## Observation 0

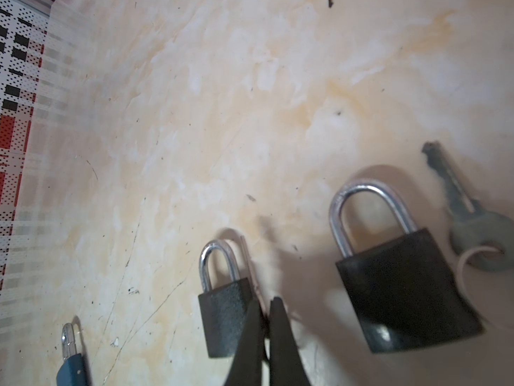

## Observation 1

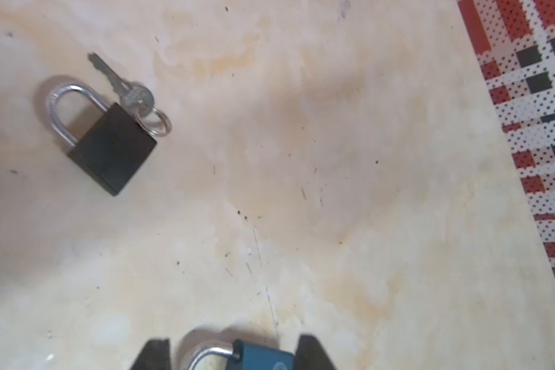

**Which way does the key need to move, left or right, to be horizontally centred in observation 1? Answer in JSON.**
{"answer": "right"}

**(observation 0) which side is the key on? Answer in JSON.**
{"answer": "right"}

